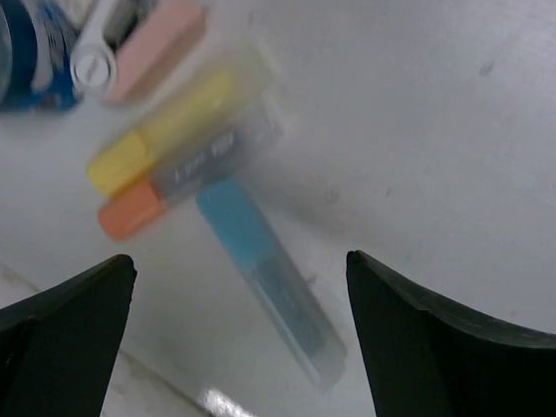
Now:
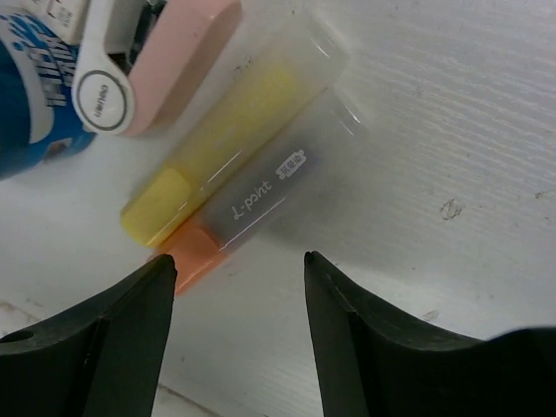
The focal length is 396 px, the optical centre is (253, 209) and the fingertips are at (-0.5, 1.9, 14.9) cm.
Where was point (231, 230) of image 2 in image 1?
[171, 189]
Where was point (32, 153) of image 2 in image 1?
[30, 98]
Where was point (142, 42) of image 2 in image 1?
[129, 35]
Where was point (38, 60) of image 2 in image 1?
[51, 32]
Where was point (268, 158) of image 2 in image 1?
[207, 137]
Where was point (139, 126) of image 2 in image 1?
[117, 94]
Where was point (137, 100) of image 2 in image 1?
[118, 74]
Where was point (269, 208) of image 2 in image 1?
[202, 176]
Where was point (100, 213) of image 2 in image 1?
[70, 164]
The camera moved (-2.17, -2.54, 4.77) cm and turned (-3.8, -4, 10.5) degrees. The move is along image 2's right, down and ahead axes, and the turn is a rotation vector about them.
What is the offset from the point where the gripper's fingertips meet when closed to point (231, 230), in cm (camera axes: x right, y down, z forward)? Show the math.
Same point in image 1: (171, 189)
Lens distortion: small
With the camera's turn undone = (171, 189) rotated by (3.8, 4, -10.5) degrees = (194, 176)
Disparity in y = 176 - 230 = -54 px
Pixels from centre = 176 - 209 = -33 px
Depth = (focal length * move down - pixels from centre * move ahead) / disparity = (396 * (-2.54) - (-33) * 4.77) / (-54) = (-1005.84 - (-157.41)) / (-54) = -848.43 / (-54) = 15.7 cm
Right of the camera = (x - centre x) * depth / focal length = (231 - 253) * 15.7 / 396 = -0.9 cm
Down from the camera = (y - centre y) * depth / focal length = (230 - 209) * 15.7 / 396 = 0.8 cm
Offset = (right, down, depth) - fingertips = (-0.9, 0.8, 15.7) - (-0.5, 1.9, 14.9) = (-0.4, -1.1, 0.8) cm
If I closed now, would that point be between the fingertips? maybe
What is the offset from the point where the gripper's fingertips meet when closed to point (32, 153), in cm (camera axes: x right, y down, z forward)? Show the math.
Same point in image 1: (30, 98)
Lens distortion: small
With the camera's turn undone = (30, 98) rotated by (3.8, 4, -10.5) degrees = (43, 114)
Disparity in y = 114 - 153 = -39 px
Pixels from centre = 114 - 209 = -95 px
Depth = (focal length * move down - pixels from centre * move ahead) / disparity = (396 * (-2.54) - (-95) * 4.77) / (-39) = (-1005.84 - (-453.15)) / (-39) = -552.69 / (-39) = 14.2 cm
Right of the camera = (x - centre x) * depth / focal length = (32 - 253) * 14.2 / 396 = -7.9 cm
Down from the camera = (y - centre y) * depth / focal length = (153 - 209) * 14.2 / 396 = -2.0 cm
Offset = (right, down, depth) - fingertips = (-7.9, -2.0, 14.2) - (-0.5, 1.9, 14.9) = (-7.4, -3.9, -0.7) cm
If I closed now, would that point be between the fingertips? no
